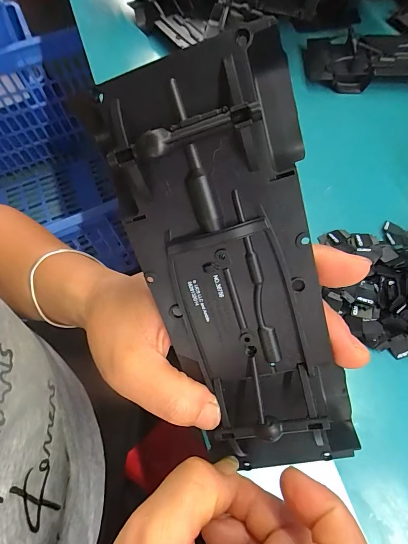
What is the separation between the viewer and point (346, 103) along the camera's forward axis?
0.363 meters

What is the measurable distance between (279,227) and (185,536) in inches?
4.82

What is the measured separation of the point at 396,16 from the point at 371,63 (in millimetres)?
117

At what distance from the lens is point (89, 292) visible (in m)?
0.193

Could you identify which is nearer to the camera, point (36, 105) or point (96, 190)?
point (36, 105)

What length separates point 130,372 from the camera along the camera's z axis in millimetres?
143

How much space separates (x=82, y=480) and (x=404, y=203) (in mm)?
411

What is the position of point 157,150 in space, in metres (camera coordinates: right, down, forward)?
(-0.015, -0.039, 0.105)

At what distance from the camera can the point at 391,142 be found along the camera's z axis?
1.125 ft

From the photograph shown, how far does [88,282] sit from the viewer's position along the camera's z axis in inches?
7.98

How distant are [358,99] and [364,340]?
278mm

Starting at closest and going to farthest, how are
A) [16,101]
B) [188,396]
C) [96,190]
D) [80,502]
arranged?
[188,396]
[80,502]
[16,101]
[96,190]

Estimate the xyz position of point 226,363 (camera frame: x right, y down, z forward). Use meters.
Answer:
(0.011, 0.043, 0.147)

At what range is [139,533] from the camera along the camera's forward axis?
0.388 feet

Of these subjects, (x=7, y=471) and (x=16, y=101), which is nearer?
(x=7, y=471)

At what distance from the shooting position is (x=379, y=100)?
352mm

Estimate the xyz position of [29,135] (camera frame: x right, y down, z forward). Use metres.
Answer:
(-0.569, -0.447, 1.088)

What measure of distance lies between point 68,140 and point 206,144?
48.13 inches

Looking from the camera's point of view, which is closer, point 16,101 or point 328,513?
point 328,513

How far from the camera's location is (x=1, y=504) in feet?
0.583

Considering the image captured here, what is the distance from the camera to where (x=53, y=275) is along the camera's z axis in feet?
0.726

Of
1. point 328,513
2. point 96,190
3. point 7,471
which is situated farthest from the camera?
point 96,190

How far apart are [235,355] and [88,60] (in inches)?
42.23
